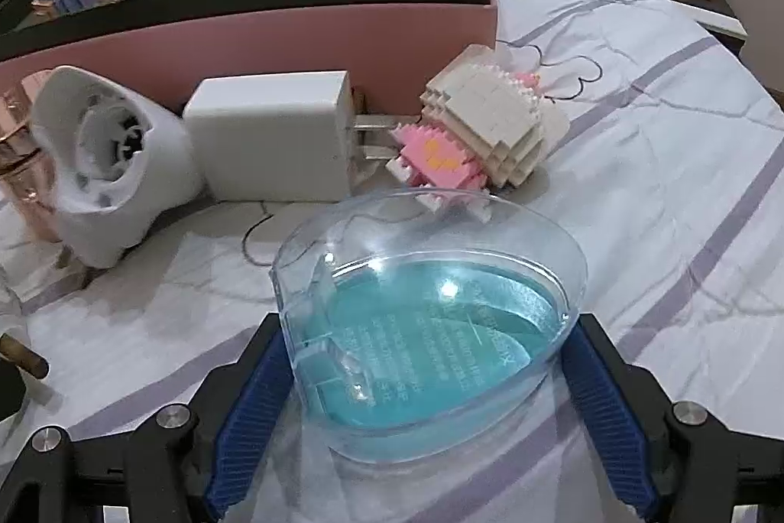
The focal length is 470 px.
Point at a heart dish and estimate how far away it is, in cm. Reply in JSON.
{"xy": [429, 322], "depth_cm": 10.7}
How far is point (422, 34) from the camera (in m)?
0.153
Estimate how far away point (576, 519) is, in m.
0.084
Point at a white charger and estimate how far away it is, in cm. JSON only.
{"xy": [276, 134], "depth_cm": 13.2}
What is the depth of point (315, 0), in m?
0.144
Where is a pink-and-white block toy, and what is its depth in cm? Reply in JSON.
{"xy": [483, 131], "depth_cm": 13.4}
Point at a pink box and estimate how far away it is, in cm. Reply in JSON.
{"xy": [284, 31], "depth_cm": 15.2}
